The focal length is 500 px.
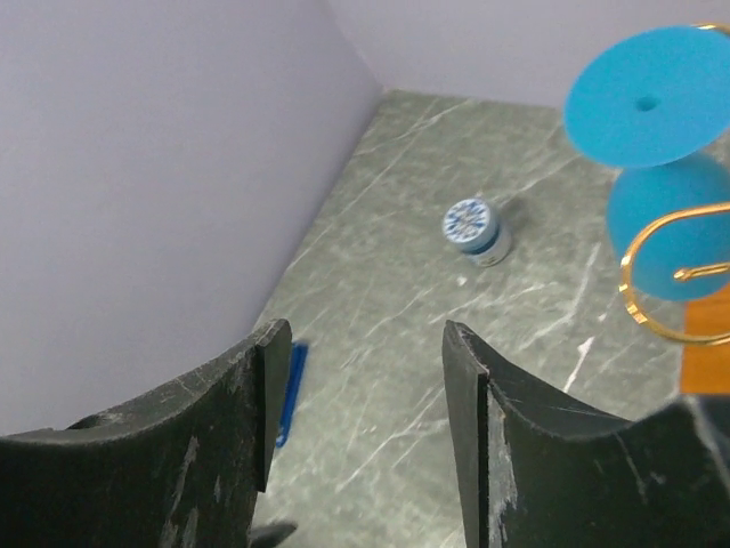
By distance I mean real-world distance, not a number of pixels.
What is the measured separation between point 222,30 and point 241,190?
226 mm

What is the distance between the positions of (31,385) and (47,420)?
0.203 feet

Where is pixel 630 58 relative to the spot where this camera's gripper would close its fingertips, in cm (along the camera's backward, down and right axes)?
(-7.8, -12.0, 12.5)

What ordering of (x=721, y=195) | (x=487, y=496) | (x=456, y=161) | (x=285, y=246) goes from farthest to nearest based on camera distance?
(x=285, y=246)
(x=456, y=161)
(x=721, y=195)
(x=487, y=496)

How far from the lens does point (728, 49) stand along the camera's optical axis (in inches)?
7.92

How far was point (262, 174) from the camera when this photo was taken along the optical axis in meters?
0.80

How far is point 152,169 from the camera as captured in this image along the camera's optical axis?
26.86 inches

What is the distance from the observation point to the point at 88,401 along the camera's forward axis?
72.4cm

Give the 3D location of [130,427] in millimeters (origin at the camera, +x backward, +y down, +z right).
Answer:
(-74, 23, -35)

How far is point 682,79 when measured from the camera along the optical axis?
21.0cm

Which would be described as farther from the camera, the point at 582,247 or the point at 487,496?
the point at 582,247

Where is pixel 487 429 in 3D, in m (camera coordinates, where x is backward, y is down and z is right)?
(-0.086, 0.027, 0.022)

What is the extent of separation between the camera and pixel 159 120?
0.67 meters

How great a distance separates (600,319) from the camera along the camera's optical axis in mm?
524

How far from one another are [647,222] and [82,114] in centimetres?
62.5

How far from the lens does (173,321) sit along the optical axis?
2.539 ft

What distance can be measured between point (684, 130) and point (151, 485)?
0.23m

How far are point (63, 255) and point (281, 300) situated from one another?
12.54 inches

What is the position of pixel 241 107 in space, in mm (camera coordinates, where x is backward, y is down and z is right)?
(-738, -246, -182)

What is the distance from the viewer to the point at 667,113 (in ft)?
0.69

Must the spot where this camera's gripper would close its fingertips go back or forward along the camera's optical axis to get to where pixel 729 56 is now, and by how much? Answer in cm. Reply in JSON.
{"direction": "forward", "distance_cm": 5.1}

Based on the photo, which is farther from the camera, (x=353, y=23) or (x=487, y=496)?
(x=353, y=23)

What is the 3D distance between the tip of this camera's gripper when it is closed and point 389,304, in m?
0.55

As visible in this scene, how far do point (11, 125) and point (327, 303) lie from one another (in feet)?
1.47

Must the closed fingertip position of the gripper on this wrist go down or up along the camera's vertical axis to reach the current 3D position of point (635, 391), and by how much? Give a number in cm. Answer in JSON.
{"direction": "down", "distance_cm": 9.8}

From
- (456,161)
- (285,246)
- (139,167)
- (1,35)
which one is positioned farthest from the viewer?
(285,246)

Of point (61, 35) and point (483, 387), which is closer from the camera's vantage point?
point (483, 387)
